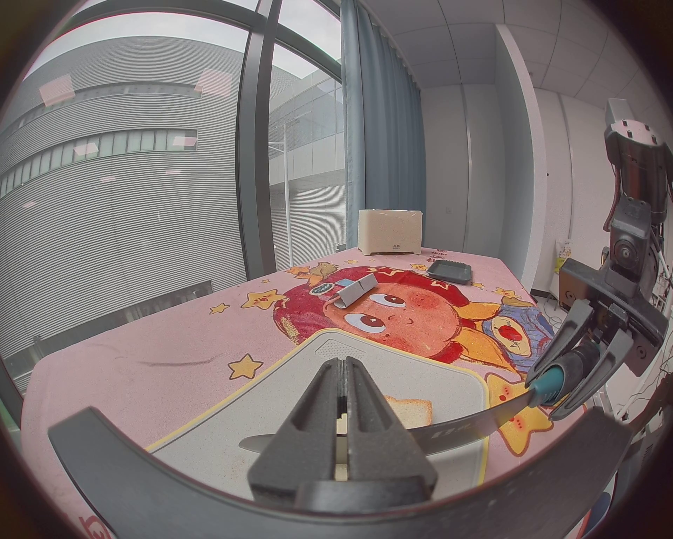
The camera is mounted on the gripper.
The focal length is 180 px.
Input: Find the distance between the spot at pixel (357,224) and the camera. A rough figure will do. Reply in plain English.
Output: From the look of it, the spot at pixel (357,224) is 42 in from the camera.
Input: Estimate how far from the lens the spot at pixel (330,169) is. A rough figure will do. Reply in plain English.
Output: Measured from the camera, the spot at pixel (330,169) is 44 in away.
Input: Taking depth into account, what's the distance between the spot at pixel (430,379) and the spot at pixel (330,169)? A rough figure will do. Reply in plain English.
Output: distance from the spot at pixel (430,379) to the spot at pixel (330,169) is roughly 49 in
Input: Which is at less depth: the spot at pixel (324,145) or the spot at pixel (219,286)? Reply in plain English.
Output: When the spot at pixel (324,145) and the spot at pixel (219,286) are compared by distance to the camera, the closer is the spot at pixel (219,286).
